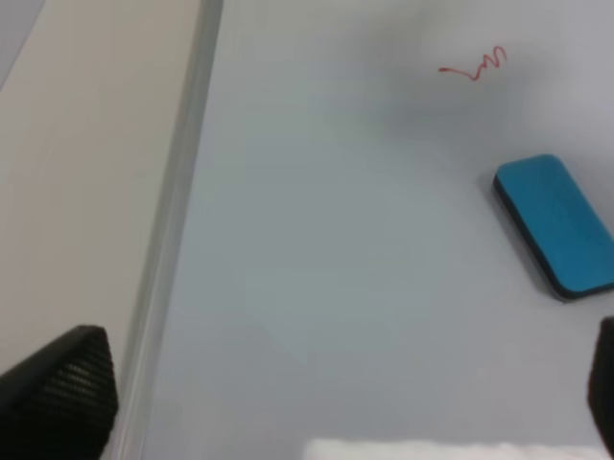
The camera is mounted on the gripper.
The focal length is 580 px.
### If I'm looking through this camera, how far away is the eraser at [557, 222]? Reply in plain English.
Close to 0.391 m.

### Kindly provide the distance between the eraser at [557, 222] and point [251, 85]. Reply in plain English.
That's roughly 0.266 m.

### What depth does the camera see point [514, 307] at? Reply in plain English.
0.373 m, roughly.

